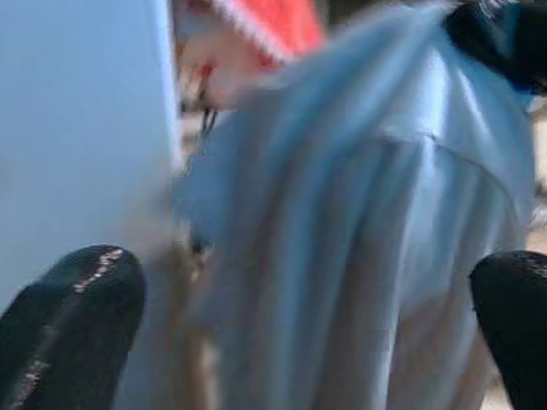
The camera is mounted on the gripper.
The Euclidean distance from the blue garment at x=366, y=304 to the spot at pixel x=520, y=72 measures 13 cm.
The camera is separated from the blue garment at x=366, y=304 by 23 cm.
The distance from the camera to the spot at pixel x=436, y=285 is 23 cm.
